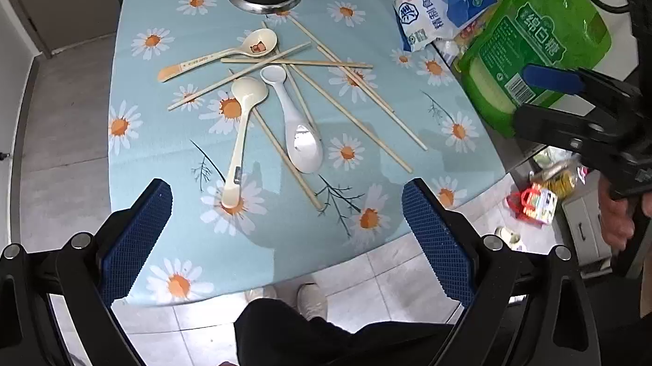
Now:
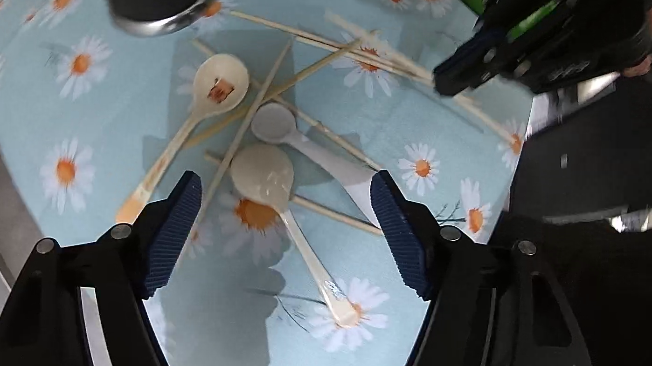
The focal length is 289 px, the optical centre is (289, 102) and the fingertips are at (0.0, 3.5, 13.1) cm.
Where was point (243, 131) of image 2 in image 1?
[253, 67]
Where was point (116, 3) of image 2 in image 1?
out of view
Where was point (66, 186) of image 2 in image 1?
[147, 47]
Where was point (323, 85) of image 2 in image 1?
[315, 74]
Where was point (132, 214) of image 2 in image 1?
[171, 73]
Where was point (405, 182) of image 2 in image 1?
[328, 152]
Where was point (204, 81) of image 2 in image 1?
[252, 39]
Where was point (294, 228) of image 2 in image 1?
[243, 127]
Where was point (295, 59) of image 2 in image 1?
[307, 53]
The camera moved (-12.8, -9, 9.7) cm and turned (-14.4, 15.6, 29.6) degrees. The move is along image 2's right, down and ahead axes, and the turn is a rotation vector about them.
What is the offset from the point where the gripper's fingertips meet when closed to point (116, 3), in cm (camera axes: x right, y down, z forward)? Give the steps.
Same point in image 1: out of view, so can't triangulate
Depth: about 20.4 cm
Right of the camera: about -14.8 cm
Down from the camera: about -8.5 cm
From the fingertips = (right, down, depth) - fingertips = (-14.8, -8.5, 20.4) - (0.0, 3.5, 13.1) = (-14.8, -12.0, 7.3) cm
Between the fingers? no
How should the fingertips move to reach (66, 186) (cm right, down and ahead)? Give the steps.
Same point in image 1: (147, 47)
Lens distortion: too large to triangulate
Depth: about 17.3 cm
Right of the camera: about -17.9 cm
Down from the camera: about 6.8 cm
From the fingertips = (right, down, depth) - fingertips = (-17.9, 6.8, 17.3) - (0.0, 3.5, 13.1) = (-17.9, 3.3, 4.2) cm
Between the fingers? no
